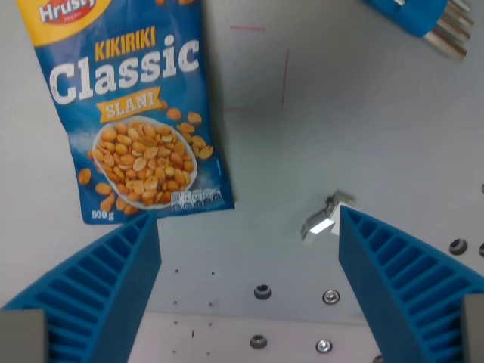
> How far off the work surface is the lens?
It's 397 mm up.
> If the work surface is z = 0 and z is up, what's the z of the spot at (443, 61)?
It's 0 mm up.
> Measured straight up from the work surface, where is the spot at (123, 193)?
It's 18 mm up.
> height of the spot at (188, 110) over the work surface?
Its height is 38 mm.
